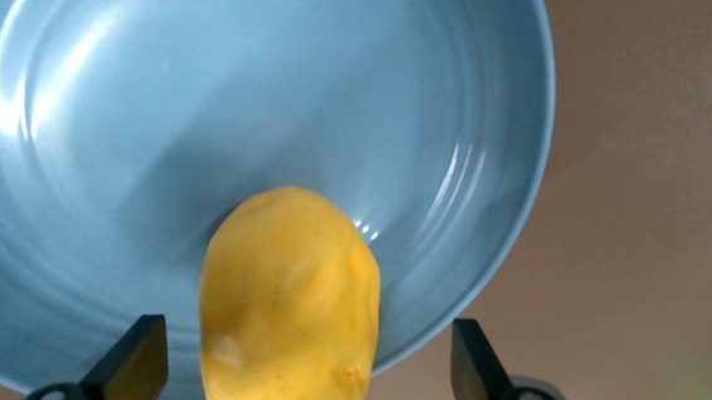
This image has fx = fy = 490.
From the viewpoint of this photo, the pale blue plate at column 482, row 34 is 15cm away.
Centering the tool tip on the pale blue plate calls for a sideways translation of 5cm to the right.
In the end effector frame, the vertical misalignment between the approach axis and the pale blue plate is 10cm up.
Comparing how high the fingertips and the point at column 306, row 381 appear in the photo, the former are higher.
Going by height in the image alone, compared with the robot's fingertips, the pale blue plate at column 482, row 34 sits higher.
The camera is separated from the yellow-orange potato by 13cm.
